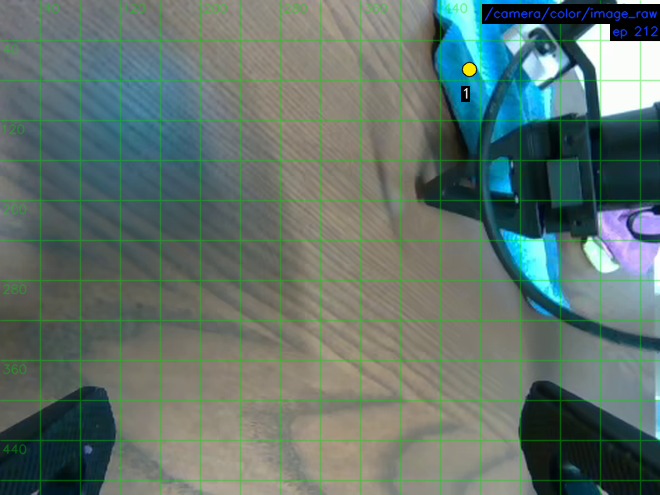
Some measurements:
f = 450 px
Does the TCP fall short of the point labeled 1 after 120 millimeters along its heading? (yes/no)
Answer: Yes
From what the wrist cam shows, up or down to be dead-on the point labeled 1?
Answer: Up
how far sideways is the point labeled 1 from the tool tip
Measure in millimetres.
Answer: Right by 122 millimeters
